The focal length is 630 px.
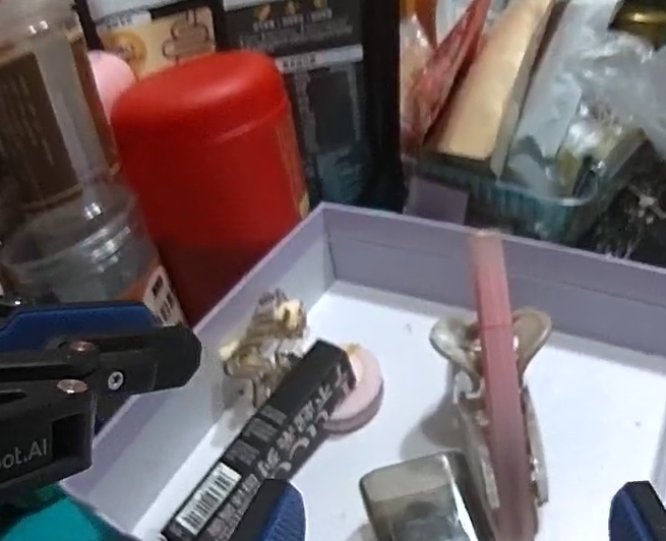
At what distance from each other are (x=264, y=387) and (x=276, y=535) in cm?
19.9

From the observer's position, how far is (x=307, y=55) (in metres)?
0.389

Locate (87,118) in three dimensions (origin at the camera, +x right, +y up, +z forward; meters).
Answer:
(-0.122, 0.074, 0.284)

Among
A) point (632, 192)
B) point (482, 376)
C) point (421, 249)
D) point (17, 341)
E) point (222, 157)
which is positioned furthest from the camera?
point (632, 192)

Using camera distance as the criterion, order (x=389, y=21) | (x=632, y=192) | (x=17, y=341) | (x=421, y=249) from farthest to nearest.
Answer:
(x=632, y=192), (x=389, y=21), (x=421, y=249), (x=17, y=341)

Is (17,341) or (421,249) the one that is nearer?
(17,341)

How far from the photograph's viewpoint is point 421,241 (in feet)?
1.140

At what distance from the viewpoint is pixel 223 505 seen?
0.245 meters

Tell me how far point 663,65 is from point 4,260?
395mm

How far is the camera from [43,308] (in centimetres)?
17.8

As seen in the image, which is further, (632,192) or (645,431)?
(632,192)

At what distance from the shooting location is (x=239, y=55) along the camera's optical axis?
34.2 centimetres

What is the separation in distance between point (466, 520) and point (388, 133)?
0.925 ft

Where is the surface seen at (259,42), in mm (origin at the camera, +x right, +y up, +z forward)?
(-52, 147, 387)

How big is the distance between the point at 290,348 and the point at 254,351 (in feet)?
0.059

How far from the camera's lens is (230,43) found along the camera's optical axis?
38.6 cm

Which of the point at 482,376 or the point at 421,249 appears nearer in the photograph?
the point at 482,376

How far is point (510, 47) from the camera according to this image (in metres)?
0.392

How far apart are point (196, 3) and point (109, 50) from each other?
0.065 metres

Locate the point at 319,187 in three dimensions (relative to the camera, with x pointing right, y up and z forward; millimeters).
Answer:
(-10, 57, 428)

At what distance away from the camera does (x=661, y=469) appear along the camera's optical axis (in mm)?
242

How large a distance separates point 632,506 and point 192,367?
137mm

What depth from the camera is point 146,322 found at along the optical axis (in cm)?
20.6
